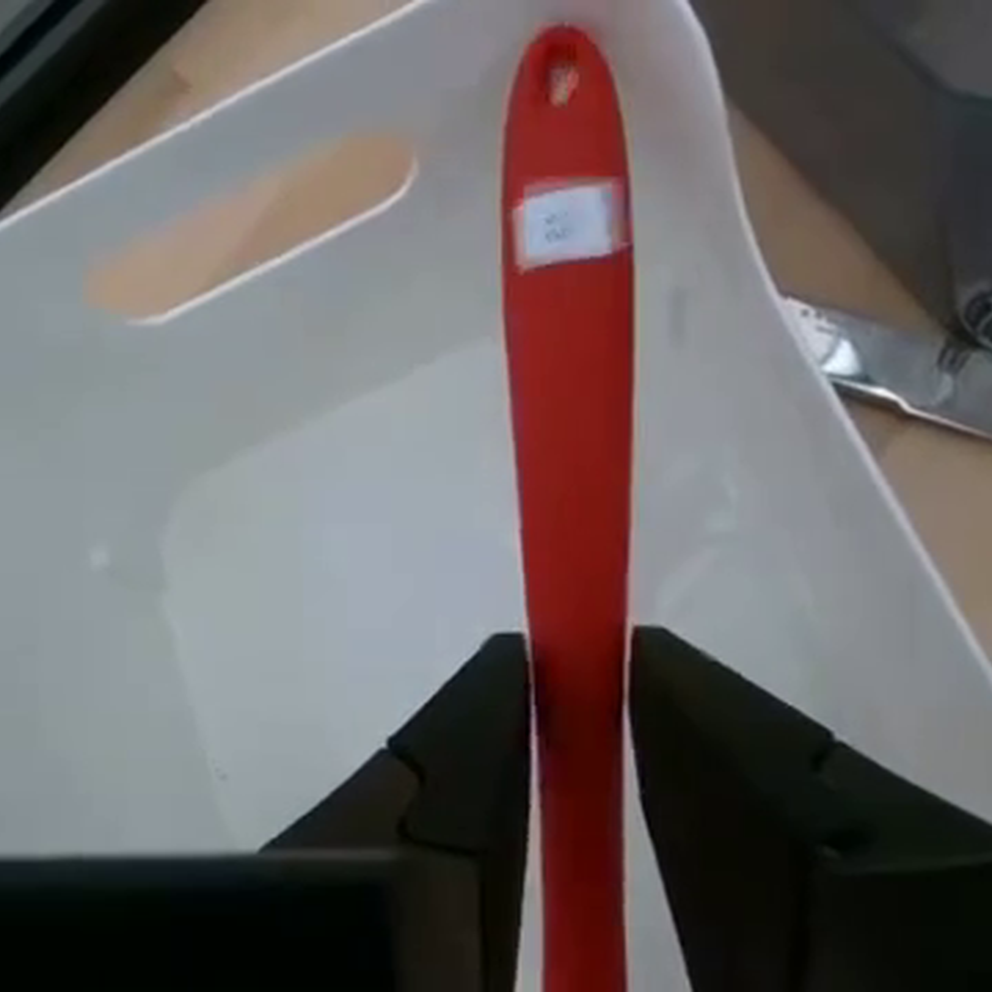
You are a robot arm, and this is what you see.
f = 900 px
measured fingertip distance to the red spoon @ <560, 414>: 3.3 cm
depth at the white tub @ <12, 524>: 17.8 cm
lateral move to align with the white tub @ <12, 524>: left by 10.6 cm
